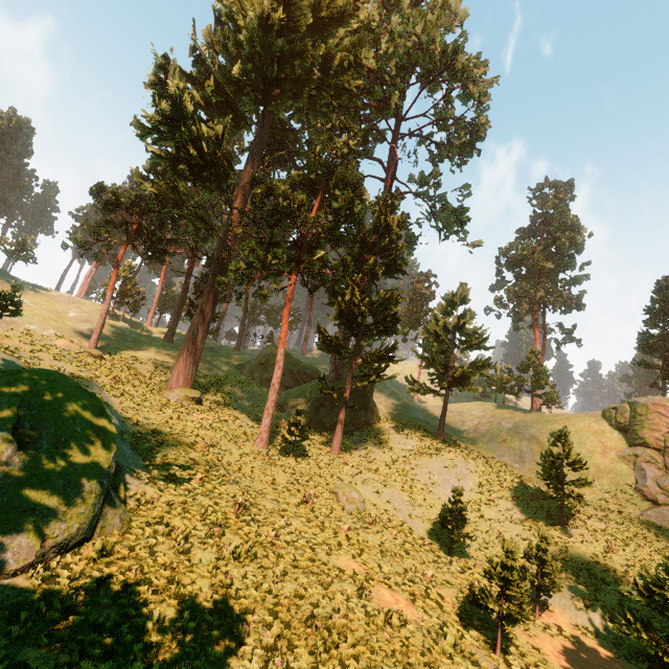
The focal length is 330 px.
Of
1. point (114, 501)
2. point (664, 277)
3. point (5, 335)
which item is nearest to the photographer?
point (114, 501)

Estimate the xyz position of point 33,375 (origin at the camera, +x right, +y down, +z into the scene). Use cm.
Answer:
(-1004, 138, 1117)

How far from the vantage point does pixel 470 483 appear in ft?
85.0

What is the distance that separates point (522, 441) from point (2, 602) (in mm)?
40529

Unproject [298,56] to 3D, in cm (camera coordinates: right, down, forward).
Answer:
(-310, -2385, 2875)

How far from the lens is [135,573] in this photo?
390 inches

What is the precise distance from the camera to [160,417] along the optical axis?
22.2m

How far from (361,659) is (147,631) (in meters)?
5.74

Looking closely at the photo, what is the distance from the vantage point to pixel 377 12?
34.9 m

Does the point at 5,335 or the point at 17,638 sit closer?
the point at 17,638

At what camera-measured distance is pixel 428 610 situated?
12.1 metres

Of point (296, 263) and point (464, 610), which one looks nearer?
point (464, 610)

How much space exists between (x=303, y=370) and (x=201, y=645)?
3383 centimetres

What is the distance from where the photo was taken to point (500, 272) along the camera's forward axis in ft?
200

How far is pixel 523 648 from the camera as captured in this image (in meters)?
12.3

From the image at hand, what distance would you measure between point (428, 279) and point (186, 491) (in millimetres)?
54902

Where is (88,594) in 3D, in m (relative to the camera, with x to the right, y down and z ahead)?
(-6.42, 6.77, 8.72)

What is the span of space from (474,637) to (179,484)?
12.7 metres

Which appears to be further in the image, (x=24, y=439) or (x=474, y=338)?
(x=474, y=338)

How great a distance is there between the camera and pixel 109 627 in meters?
8.20

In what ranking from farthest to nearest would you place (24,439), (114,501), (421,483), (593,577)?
1. (421,483)
2. (593,577)
3. (114,501)
4. (24,439)

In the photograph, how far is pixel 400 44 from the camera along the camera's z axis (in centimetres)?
3061

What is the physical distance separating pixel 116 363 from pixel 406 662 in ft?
99.4
